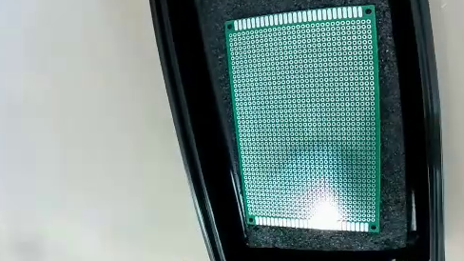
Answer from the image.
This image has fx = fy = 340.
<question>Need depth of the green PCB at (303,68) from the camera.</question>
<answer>6.7 in</answer>
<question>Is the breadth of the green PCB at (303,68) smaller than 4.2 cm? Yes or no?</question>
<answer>no</answer>
